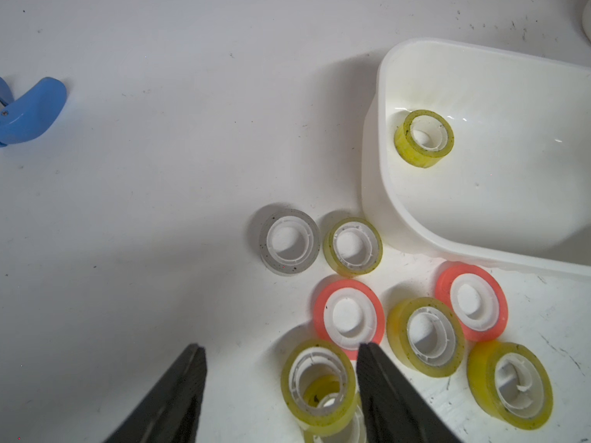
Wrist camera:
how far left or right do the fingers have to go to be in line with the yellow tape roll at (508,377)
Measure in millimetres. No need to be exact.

170 millimetres to the right

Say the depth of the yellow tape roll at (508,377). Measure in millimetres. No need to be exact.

Approximately 196 millimetres

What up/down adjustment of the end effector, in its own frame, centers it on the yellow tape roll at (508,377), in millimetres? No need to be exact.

109 millimetres down

